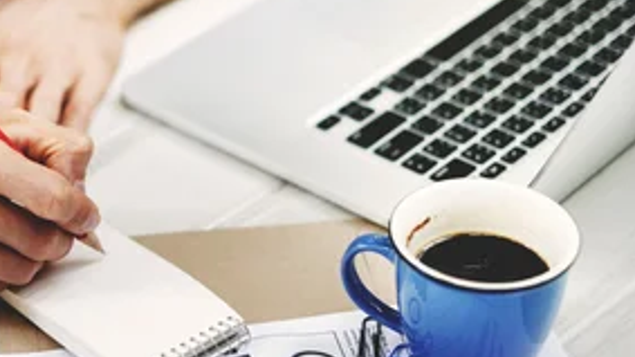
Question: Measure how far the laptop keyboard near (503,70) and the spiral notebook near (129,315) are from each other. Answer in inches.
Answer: approximately 10.7 in

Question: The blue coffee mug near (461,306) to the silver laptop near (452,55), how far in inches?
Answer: approximately 10.0 in

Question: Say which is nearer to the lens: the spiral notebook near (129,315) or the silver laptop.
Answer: the spiral notebook

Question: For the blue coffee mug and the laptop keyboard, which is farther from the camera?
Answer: the laptop keyboard

